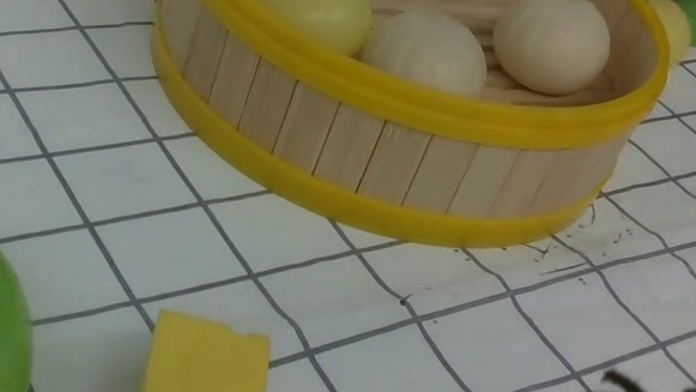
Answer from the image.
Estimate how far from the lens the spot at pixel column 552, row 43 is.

484 millimetres

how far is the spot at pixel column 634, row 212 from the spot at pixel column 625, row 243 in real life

23 millimetres

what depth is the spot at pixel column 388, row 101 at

395 millimetres

